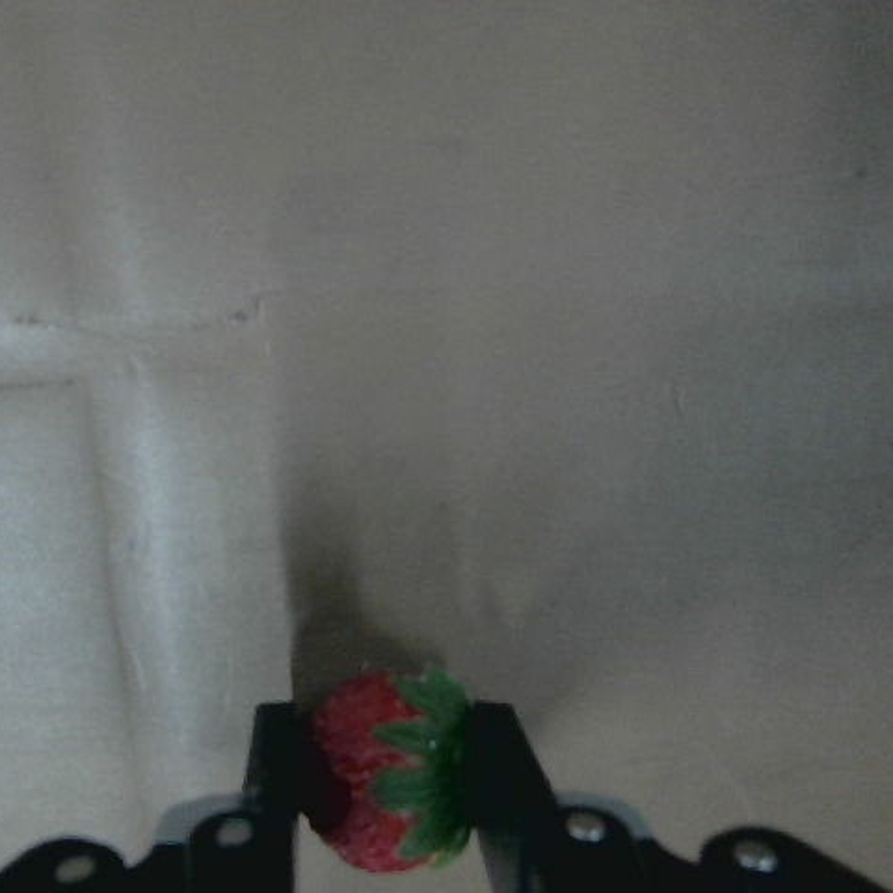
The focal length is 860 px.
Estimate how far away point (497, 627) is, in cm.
15.8
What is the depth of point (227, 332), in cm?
14.4
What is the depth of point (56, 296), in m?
0.14
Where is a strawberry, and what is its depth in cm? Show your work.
Position in the image: (384, 808)
Edge pixels: (319, 770), (460, 770)
Span in pixels = 460 - 319 = 141 px
Actual span ≈ 2.3 cm
Distance from the camera = focal length · actual span / span in pixels = 860 · 2.3 / 141 = 14.0 cm
